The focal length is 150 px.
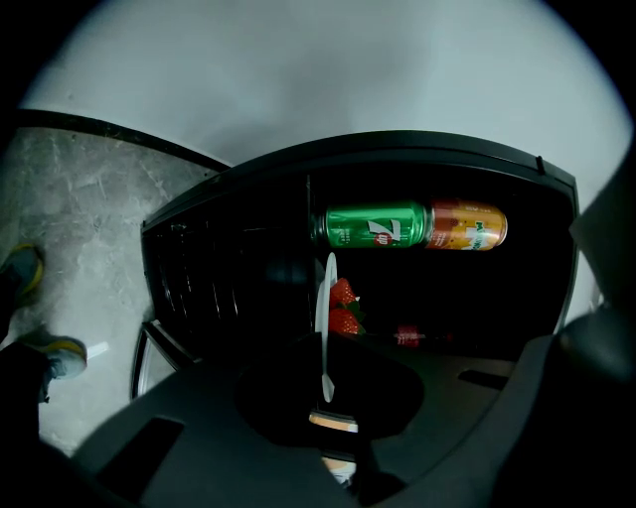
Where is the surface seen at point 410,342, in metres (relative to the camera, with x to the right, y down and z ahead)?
(0.172, 0.167, 0.234)

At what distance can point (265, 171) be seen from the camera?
143mm

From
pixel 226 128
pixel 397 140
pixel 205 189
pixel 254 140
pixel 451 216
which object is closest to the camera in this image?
pixel 397 140

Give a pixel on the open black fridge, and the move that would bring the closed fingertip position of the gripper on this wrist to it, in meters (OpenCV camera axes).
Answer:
(447,165), offset (0.101, -0.130, -0.017)

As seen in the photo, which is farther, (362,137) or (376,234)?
(376,234)

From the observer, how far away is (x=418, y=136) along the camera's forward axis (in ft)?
0.314

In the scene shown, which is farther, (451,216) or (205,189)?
(205,189)

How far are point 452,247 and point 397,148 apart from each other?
12.6 centimetres

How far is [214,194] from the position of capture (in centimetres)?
17.2

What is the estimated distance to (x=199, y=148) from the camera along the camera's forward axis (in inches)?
17.89

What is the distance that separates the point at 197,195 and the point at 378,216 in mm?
259

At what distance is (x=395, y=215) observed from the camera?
144 mm

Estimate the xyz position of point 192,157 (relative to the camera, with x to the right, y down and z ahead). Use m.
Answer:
(-0.585, -0.450, 0.492)

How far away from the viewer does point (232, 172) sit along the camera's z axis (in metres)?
0.158

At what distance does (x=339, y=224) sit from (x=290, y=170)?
0.076 m

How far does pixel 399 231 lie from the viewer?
14.6 cm

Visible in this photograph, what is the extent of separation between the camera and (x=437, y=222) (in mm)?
131

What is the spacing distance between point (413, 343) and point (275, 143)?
778mm
